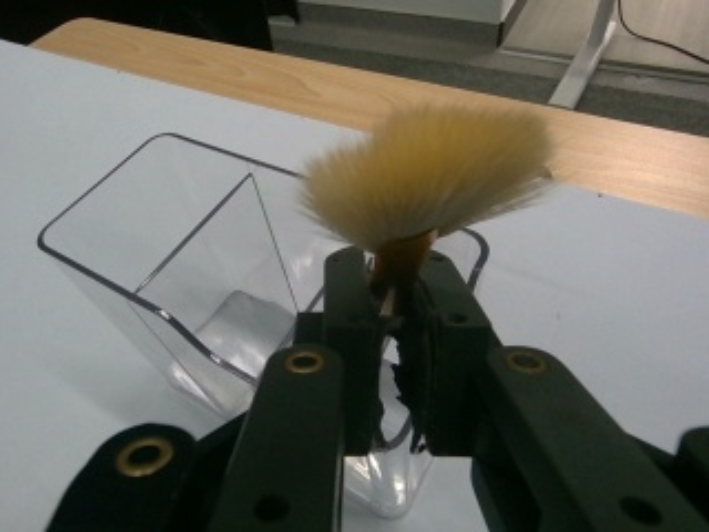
### Depth estimate for pixel (7, 54), please. (in millimetres) Tell me briefly.
463 mm or so.

### From this vantage point, how far off is pixel (47, 94)? (in millimetres) Tell me briefly.
Roughly 406 mm.

### Estimate the distance from the camera to pixel (74, 377). (in millimetres) Tell me briefly.
232 mm from the camera.

### What's the distance to pixel (597, 100) from the camera position? (in millimetres) Tell me briefly.
1347 mm or so.

### distance from camera to pixel (608, 162)? (in millimetres) Tell me briefly.
That's 314 mm.

### I'm wondering how far pixel (375, 47) is from pixel (7, 54). (in millimetres) Tell me briefly.
Roughly 1383 mm in a straight line.

